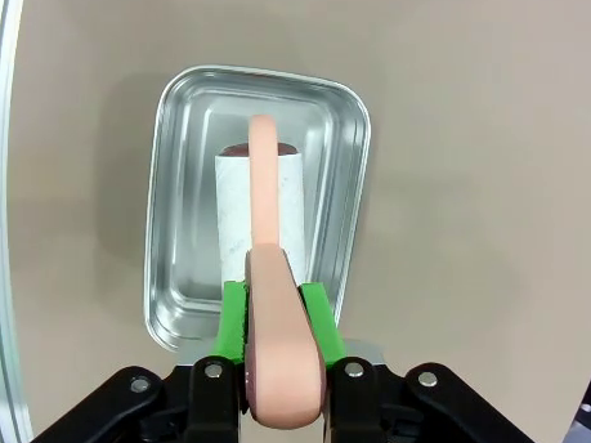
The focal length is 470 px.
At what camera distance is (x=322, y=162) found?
1.041 ft

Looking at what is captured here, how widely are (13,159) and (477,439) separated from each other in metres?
0.334

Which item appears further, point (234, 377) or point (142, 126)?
point (142, 126)

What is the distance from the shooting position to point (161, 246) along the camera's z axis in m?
0.312

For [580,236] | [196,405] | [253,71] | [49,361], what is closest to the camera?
[196,405]

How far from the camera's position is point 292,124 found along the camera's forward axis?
1.056 feet

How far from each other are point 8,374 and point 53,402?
21.2 centimetres

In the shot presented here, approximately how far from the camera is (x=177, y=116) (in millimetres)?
298

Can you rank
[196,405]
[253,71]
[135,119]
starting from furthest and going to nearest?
[135,119] → [253,71] → [196,405]

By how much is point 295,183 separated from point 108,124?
167 millimetres

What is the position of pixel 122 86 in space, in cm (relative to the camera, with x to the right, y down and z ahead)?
(-11.9, -9.2, 29.8)

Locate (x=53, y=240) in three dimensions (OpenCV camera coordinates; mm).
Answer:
(-180, 16, 316)

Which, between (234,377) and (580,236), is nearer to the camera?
(234,377)

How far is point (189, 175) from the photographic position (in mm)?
321

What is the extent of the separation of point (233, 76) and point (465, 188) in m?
0.204

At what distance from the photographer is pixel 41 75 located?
28.5cm

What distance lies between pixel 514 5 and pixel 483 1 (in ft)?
0.102

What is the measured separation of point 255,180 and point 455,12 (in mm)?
241

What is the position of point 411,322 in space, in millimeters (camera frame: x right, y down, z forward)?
(98, 86, 381)

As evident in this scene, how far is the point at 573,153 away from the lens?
1.206 ft

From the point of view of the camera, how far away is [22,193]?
30.4 centimetres

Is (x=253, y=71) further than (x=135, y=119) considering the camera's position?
No

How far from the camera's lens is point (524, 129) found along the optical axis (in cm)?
35.3
